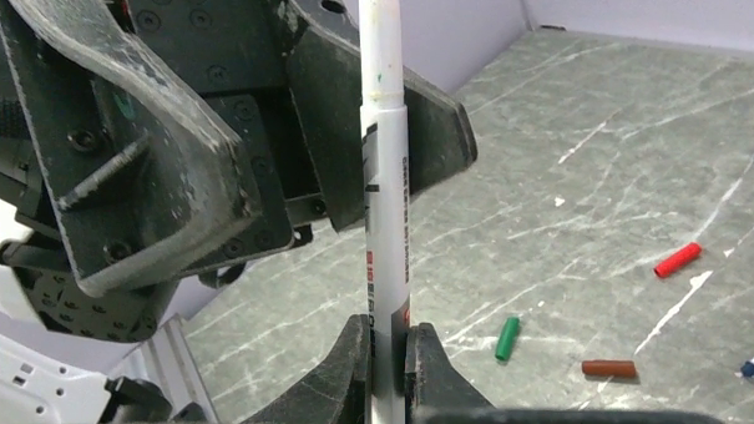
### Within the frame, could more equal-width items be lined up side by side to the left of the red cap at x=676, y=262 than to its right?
Yes.

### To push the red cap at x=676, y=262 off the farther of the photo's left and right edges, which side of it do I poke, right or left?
Right.

